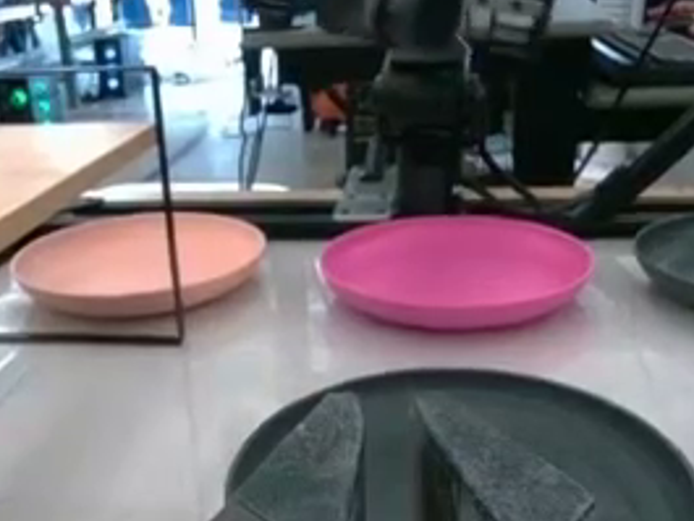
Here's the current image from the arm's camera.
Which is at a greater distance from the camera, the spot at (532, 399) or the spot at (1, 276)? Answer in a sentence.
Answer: Depth comparison of the spot at (532, 399) and the spot at (1, 276): the farther is the spot at (1, 276).
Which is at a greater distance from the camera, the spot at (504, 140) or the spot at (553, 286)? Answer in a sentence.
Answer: Depth comparison of the spot at (504, 140) and the spot at (553, 286): the farther is the spot at (504, 140).
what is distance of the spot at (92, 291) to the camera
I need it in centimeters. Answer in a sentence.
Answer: Relative to the camera, the spot at (92, 291) sits at a depth of 61.8 cm.
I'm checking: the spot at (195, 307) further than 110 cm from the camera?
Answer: no
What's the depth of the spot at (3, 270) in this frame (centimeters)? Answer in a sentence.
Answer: The image puts the spot at (3, 270) at a depth of 69.8 cm.
